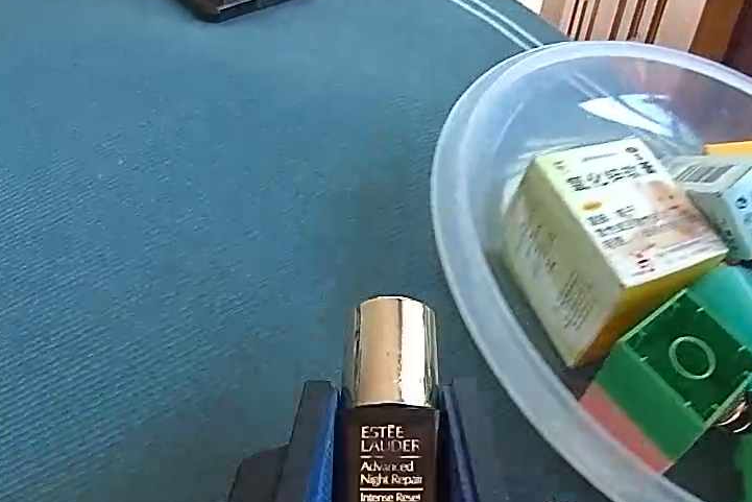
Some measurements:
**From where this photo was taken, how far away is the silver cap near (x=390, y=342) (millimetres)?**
about 112mm

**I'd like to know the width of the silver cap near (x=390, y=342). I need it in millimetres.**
about 16mm

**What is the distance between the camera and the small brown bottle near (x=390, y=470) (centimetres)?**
about 9.8cm

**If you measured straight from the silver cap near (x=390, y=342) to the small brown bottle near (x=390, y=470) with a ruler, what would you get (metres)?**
about 0.023m

